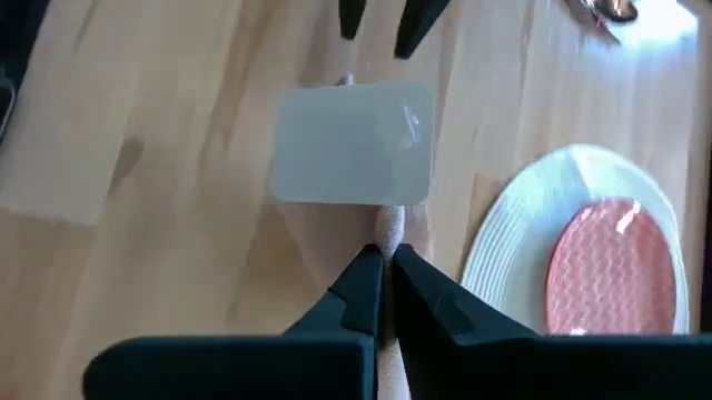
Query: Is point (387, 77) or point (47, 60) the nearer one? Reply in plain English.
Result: Point (47, 60) is closer to the camera.
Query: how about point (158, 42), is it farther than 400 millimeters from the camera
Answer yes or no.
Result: no
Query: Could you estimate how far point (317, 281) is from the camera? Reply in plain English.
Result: I'd estimate 255 millimeters.
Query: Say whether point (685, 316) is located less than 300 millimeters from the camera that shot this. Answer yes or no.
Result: no
